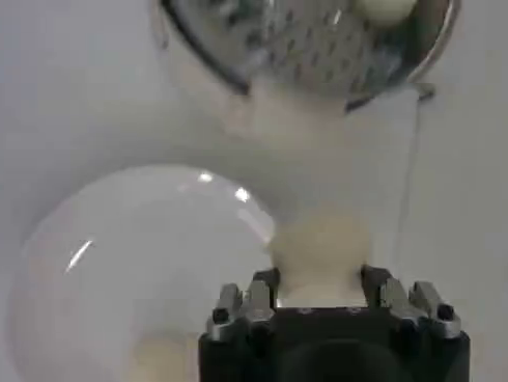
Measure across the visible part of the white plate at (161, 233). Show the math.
True size ≈ 18.8 cm
Edges: (81, 191), (165, 329)
Size in pixels = √((165 - 81)² + (329 - 191)²) = 162 px
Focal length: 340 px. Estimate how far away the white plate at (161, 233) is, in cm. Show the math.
Depth = focal length · true size / size in pixels = 340 · 18.8 / 162 = 39.5 cm
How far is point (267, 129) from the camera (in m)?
0.334
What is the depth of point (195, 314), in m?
0.425
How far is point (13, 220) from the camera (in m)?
0.354
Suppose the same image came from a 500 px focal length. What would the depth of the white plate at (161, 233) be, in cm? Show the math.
Depth = focal length · true size / size in pixels = 500 · 18.8 / 162 = 58.0 cm
